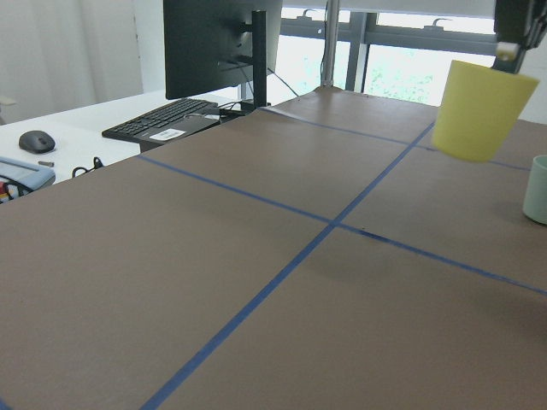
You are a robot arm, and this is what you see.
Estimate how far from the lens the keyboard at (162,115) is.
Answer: Roughly 121.3 cm
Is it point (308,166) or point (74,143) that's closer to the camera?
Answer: Point (308,166)
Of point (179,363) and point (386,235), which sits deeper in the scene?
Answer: Point (386,235)
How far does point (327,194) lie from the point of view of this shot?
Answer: Roughly 62.1 cm
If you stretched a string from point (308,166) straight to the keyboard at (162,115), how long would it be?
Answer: Roughly 67.1 cm
